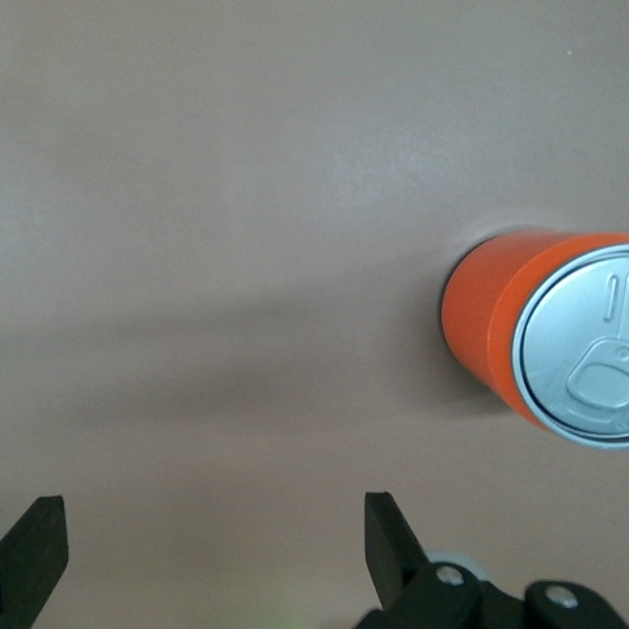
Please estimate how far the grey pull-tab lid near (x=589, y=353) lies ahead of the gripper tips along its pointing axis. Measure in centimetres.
Still 22.8 cm.
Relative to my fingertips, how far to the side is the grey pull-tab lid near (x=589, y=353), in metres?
0.278 m right, approximately.
